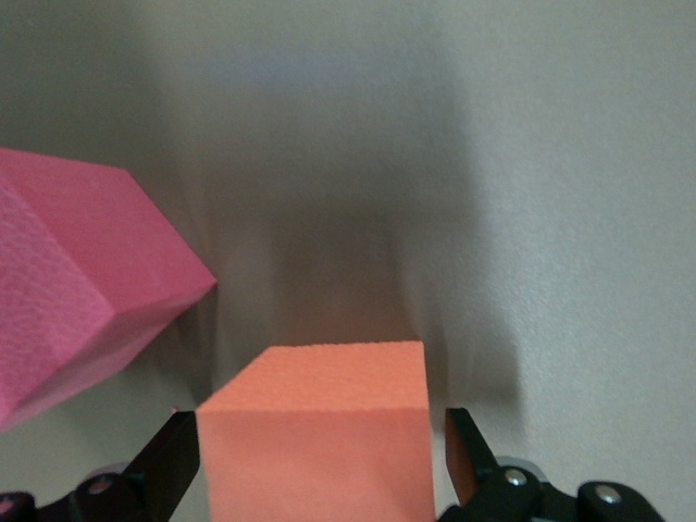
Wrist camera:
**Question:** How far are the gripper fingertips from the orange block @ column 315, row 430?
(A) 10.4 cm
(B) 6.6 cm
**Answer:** (B)

